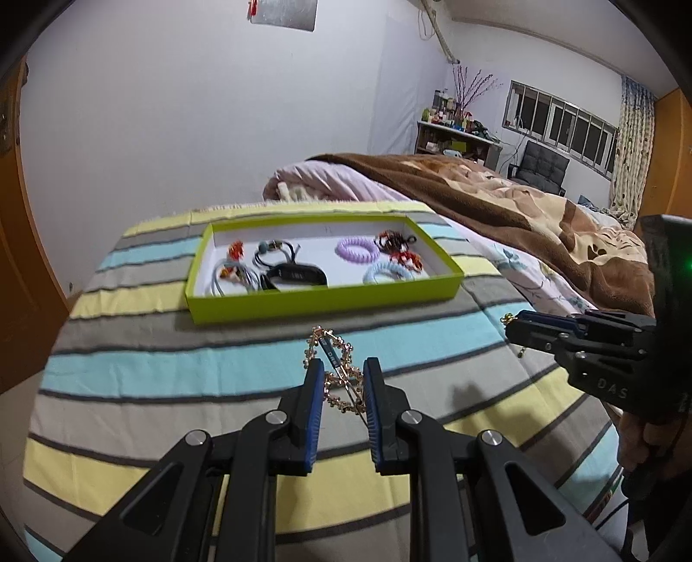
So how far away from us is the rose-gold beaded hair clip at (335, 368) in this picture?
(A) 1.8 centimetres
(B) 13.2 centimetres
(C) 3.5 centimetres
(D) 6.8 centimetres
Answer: (B) 13.2 centimetres
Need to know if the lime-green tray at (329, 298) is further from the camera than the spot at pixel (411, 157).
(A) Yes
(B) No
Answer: (B) No
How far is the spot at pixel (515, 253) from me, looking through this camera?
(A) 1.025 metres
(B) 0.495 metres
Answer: (B) 0.495 metres
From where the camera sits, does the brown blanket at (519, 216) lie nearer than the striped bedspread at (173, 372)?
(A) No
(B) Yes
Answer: (A) No
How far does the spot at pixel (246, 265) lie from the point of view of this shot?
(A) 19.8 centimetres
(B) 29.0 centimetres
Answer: (B) 29.0 centimetres
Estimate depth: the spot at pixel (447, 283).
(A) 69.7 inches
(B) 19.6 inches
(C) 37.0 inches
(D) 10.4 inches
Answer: (D) 10.4 inches
